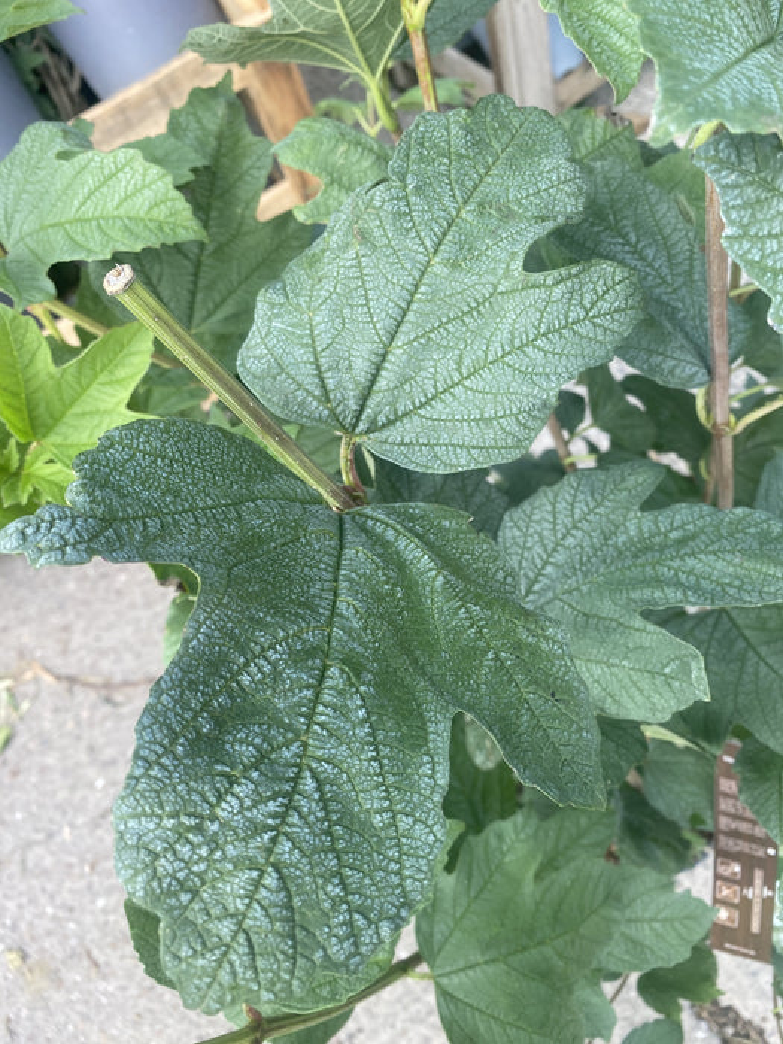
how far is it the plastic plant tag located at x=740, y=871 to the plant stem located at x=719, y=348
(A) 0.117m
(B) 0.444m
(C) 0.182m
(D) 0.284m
C
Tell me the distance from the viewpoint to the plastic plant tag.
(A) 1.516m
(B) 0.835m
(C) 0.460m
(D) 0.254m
C
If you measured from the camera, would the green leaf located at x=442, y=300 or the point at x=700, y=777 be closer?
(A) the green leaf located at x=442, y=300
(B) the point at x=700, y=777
A
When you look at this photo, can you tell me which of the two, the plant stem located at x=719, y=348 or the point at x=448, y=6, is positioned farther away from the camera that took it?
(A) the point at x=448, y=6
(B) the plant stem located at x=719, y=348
A
